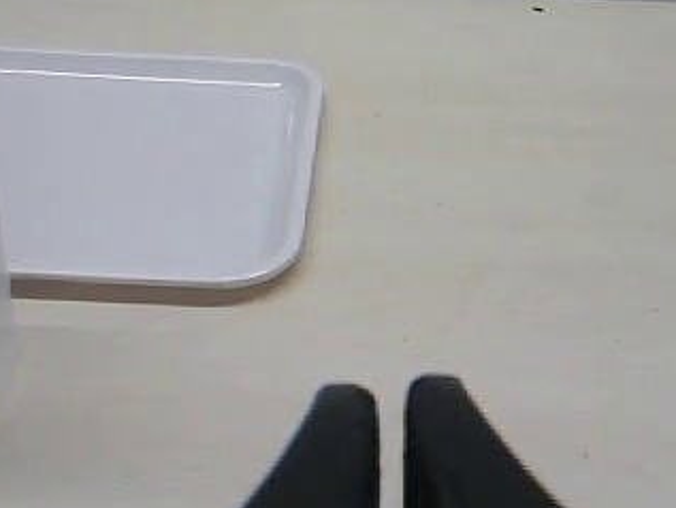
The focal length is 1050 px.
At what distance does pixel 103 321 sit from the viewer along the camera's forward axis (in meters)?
0.431

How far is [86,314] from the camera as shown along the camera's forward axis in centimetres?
43.4

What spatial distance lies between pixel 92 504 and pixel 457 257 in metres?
0.195

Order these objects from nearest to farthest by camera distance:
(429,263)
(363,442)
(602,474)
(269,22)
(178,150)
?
(363,442), (602,474), (429,263), (178,150), (269,22)

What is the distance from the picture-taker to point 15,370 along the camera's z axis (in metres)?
0.406

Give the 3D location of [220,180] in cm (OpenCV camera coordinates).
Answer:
(-5.8, -3.6, 51.6)

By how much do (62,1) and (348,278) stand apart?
1.120 feet

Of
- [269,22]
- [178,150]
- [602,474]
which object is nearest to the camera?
[602,474]

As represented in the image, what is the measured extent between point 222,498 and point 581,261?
0.201m

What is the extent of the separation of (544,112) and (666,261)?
0.139m

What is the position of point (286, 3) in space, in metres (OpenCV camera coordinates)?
(-0.034, -0.166, 0.690)

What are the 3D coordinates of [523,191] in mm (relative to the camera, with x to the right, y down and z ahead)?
(92, -31, 518)

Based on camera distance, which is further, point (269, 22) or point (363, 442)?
point (269, 22)

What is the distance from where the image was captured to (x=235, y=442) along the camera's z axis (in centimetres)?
38.1

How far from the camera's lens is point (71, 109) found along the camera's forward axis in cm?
56.6

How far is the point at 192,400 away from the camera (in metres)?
0.397

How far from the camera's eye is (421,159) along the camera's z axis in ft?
1.767

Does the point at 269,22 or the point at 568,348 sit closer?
the point at 568,348

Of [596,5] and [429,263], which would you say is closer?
[429,263]

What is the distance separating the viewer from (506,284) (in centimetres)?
45.8

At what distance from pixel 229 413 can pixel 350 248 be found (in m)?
0.113

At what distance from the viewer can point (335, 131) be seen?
0.558 metres

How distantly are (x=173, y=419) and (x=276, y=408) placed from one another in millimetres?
38
